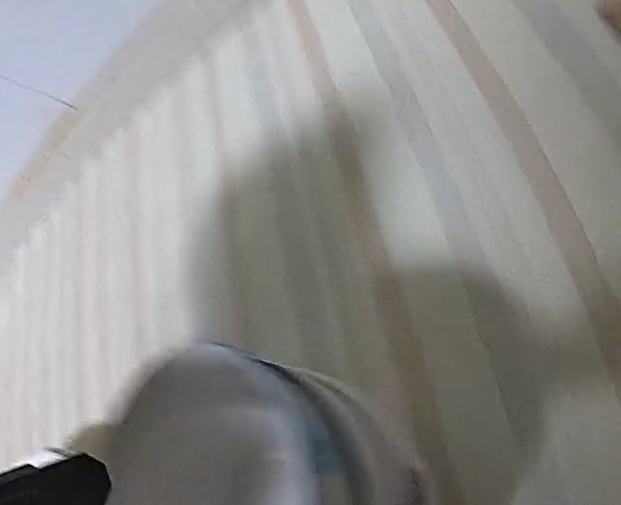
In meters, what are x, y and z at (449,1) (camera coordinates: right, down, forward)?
(0.073, -0.146, 0.309)

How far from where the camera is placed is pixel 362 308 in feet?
0.90

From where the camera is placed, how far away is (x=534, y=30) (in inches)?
10.46

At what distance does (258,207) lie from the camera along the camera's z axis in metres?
0.35

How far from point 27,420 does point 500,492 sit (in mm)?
429

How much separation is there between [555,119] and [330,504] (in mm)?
190

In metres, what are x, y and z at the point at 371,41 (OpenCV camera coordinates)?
(0.033, -0.127, 0.336)

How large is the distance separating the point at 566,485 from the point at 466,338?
72mm

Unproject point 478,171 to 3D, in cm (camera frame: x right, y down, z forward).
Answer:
(7.3, -3.9, 25.8)

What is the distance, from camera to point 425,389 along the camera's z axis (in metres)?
0.24

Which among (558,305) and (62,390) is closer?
(558,305)

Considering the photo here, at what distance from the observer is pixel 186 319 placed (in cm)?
35.7

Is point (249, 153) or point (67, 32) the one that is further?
point (67, 32)

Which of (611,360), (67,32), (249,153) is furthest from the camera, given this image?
(67,32)

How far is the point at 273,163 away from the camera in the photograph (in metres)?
0.35

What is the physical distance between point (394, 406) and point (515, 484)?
6.4 cm

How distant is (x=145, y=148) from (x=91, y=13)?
124 mm

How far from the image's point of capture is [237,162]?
37.6 centimetres

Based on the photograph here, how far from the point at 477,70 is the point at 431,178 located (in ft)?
0.21

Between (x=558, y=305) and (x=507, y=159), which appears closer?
(x=558, y=305)

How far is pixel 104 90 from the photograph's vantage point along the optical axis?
47.7 cm

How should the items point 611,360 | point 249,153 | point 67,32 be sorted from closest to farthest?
point 611,360, point 249,153, point 67,32

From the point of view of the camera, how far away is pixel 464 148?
267 millimetres
